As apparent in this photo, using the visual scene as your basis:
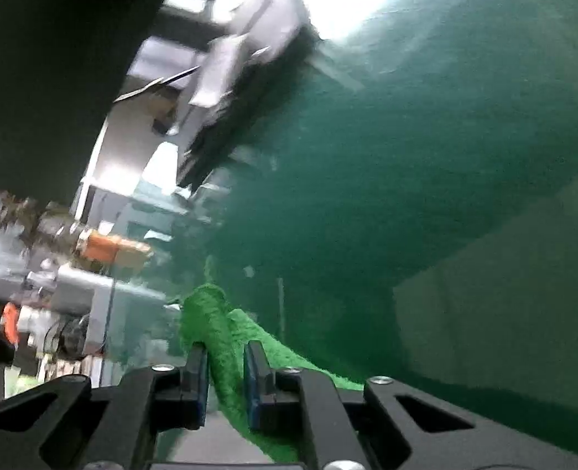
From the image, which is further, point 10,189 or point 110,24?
point 10,189

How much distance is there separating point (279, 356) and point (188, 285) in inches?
8.48

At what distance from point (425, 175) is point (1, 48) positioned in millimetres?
353

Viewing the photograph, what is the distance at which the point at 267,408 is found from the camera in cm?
9.2

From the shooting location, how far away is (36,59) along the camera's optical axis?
293mm

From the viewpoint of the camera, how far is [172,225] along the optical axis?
0.416 meters

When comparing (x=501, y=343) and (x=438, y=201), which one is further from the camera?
(x=438, y=201)

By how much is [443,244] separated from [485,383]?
5.2 centimetres

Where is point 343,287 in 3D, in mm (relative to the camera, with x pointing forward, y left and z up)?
(183, -25, -23)

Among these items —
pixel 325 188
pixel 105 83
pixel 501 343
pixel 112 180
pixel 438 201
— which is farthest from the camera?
pixel 112 180

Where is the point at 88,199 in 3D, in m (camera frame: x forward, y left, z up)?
(1.349, 0.712, 0.136)

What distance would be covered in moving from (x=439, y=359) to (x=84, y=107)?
1.231ft

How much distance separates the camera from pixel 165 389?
0.305 ft

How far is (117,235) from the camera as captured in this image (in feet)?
2.191

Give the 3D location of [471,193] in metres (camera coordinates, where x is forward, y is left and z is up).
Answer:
(0.140, -0.067, 0.015)

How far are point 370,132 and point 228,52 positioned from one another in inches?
8.50

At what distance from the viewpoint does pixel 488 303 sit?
12.2cm

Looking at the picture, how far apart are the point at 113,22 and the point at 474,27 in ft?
0.901

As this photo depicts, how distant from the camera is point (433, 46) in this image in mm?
172

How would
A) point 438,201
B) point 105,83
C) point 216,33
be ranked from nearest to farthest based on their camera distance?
point 438,201, point 105,83, point 216,33

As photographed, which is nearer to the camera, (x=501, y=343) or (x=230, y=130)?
(x=501, y=343)

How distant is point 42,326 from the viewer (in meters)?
0.569

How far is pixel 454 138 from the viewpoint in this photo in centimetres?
15.2
